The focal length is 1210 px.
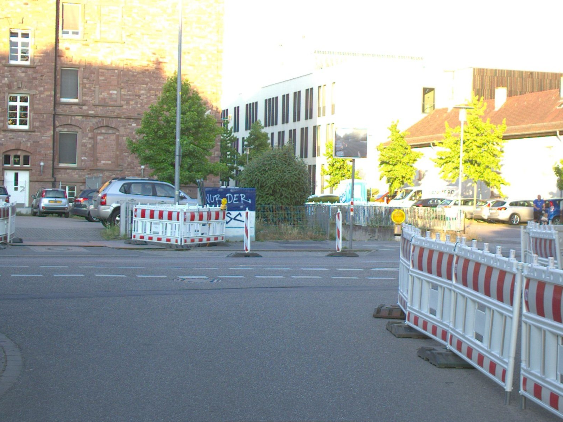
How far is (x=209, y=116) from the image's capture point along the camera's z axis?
218 ft

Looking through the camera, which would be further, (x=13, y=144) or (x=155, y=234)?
(x=13, y=144)

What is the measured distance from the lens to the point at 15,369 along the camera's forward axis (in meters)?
11.2

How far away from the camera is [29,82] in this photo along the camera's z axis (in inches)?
2770

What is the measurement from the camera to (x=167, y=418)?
8.69 meters

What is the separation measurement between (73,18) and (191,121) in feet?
38.8

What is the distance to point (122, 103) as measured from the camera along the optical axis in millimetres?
72524

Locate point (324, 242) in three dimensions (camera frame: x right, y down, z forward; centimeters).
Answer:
(136, 98, 3787)

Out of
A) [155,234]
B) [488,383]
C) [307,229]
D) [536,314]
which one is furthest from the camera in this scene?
[307,229]

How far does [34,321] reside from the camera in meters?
14.6

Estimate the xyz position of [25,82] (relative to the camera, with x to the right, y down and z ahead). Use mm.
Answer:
(-14926, -7455, 70333)

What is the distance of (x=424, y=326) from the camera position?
42.1 feet

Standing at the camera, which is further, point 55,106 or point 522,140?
point 522,140

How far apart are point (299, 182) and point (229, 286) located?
64.3 ft

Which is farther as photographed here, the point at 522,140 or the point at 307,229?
the point at 522,140

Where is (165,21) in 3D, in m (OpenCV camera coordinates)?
(-7.07, -11.47, 73.25)

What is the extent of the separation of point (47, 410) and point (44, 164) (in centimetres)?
6312

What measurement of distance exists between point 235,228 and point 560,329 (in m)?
26.5

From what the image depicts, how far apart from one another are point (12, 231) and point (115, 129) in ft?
138

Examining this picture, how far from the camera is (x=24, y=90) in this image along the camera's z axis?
7031cm

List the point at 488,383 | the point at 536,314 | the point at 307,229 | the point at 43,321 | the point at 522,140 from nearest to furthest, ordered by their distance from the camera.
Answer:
1. the point at 536,314
2. the point at 488,383
3. the point at 43,321
4. the point at 307,229
5. the point at 522,140

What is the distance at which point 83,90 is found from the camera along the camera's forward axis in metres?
72.1

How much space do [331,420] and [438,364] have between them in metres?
2.92
